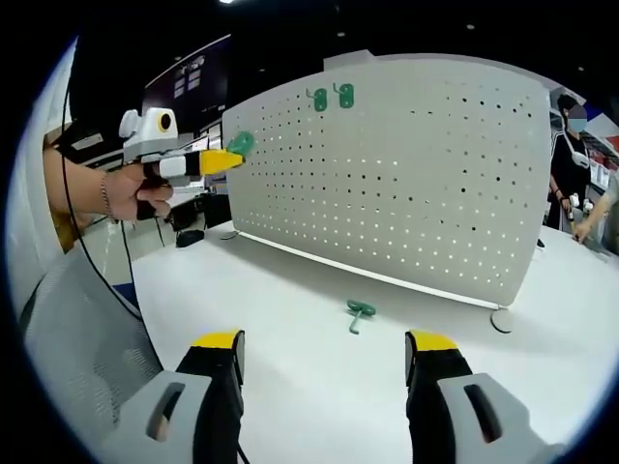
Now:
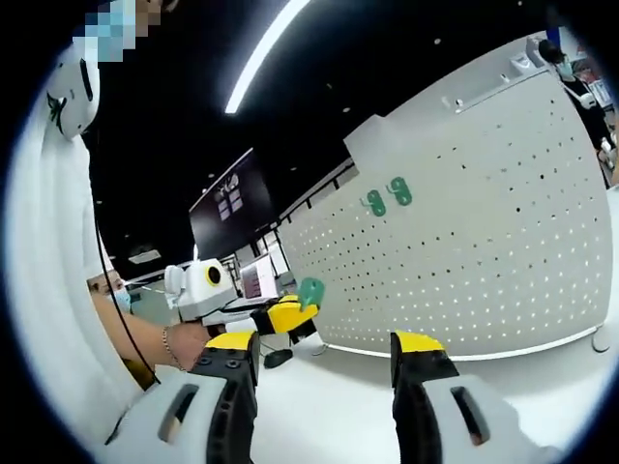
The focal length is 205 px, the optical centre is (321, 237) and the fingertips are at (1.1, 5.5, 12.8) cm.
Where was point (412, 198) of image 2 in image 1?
[354, 104]
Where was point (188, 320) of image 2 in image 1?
[129, 162]
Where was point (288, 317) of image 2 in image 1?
[214, 161]
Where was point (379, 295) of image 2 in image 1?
[296, 185]
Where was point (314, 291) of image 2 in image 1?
[244, 144]
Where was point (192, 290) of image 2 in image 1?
[143, 131]
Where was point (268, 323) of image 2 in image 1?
[197, 163]
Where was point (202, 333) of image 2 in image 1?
[139, 171]
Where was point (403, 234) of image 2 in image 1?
[335, 132]
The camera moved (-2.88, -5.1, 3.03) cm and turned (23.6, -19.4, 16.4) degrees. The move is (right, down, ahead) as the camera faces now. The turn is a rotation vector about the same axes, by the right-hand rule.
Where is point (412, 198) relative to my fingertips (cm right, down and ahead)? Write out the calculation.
Match in image 1: (354, 104)
Lens distortion: too large to triangulate
Depth by eye ≈ 27.8 cm
Right of the camera ≈ 13.5 cm
Down from the camera ≈ -5.7 cm
From the fingertips = (right, down, depth) - fingertips = (13.5, -5.7, 27.8) - (1.1, 5.5, 12.8) = (12.4, -11.2, 15.0) cm
Between the fingers? no
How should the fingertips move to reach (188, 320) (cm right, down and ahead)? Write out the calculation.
Match in image 1: (129, 162)
Lens distortion: too large to triangulate
Depth by eye ≈ 19.9 cm
Right of the camera ≈ -16.5 cm
Down from the camera ≈ 10.3 cm
From the fingertips = (right, down, depth) - fingertips = (-16.5, 10.3, 19.9) - (1.1, 5.5, 12.8) = (-17.6, 4.8, 7.1) cm
Between the fingers? no
